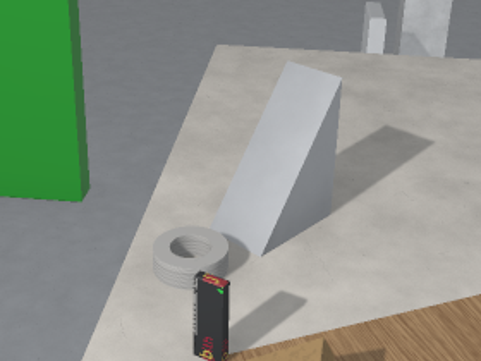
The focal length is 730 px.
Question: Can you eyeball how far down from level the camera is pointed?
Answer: 28 degrees

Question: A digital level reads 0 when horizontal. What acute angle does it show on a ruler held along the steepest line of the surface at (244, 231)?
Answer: 54 degrees

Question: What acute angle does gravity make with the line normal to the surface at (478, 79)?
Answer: 0 degrees

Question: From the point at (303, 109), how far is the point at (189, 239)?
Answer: 14.0 centimeters

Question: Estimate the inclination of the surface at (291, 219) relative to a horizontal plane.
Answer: 90 degrees

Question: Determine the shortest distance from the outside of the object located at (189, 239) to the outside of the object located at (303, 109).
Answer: 1.9 centimeters

